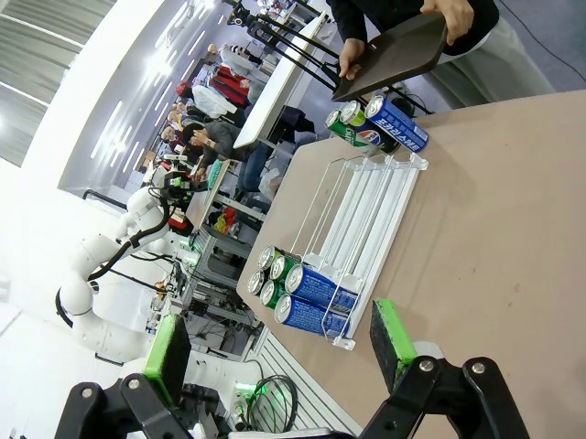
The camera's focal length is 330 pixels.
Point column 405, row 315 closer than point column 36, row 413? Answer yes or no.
yes

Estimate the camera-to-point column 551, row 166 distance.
35 centimetres

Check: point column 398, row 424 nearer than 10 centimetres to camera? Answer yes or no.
yes

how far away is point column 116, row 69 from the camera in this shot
315 centimetres

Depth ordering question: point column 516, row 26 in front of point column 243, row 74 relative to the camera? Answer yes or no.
yes

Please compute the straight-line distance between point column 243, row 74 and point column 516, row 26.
361 centimetres

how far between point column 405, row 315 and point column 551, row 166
32 centimetres

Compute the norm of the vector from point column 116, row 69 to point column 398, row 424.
414 centimetres

